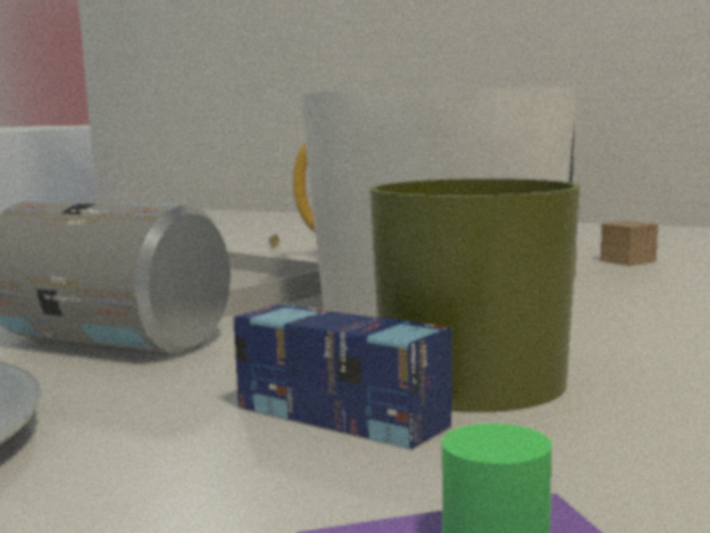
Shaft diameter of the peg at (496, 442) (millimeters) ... 26 millimetres
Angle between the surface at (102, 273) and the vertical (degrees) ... 13°
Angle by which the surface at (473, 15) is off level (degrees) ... 90°
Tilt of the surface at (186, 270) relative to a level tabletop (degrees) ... 90°
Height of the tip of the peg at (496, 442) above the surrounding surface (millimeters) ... 26 millimetres
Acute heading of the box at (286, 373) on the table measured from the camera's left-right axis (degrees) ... 36°
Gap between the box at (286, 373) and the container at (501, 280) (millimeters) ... 12 millimetres
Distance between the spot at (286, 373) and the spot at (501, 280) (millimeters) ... 89 millimetres
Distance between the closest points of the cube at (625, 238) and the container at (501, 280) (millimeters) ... 271 millimetres
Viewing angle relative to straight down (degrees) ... 80°
